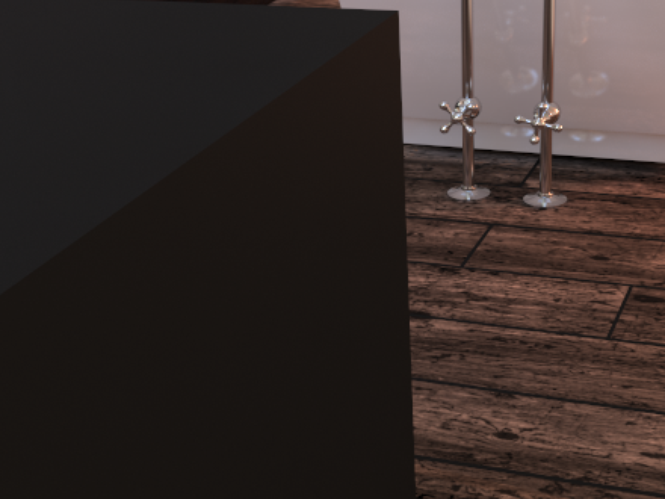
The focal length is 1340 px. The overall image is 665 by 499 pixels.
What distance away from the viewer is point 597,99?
2.70 m

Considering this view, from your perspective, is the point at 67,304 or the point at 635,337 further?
the point at 635,337

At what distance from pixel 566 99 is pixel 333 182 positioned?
2.02 m

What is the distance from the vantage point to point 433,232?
2.55 metres

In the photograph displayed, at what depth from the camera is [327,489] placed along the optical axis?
839 mm

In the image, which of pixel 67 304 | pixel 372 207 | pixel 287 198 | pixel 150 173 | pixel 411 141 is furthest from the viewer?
pixel 411 141

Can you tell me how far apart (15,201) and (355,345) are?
33 cm

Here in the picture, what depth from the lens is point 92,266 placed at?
1.77ft

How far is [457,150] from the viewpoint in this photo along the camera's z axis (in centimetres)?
298

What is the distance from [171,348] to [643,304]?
1707 mm

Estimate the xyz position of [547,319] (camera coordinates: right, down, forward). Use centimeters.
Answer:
(35, 11, 218)

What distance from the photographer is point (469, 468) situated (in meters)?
1.79

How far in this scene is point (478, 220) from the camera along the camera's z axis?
2593 millimetres

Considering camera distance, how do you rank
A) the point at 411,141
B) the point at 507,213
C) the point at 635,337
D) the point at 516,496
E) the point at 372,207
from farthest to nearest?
the point at 411,141, the point at 507,213, the point at 635,337, the point at 516,496, the point at 372,207

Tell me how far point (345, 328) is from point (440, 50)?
1979 millimetres

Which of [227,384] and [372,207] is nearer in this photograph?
[227,384]

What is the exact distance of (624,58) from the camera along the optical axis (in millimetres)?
2613

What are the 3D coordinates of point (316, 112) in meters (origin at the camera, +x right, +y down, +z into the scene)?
(-0.01, -0.08, 0.75)

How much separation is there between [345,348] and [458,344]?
130 cm

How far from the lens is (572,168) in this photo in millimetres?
2833

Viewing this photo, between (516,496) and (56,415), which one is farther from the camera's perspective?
(516,496)

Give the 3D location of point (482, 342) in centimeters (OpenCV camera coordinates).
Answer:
(24, 15, 212)

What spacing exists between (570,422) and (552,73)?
2.89 ft
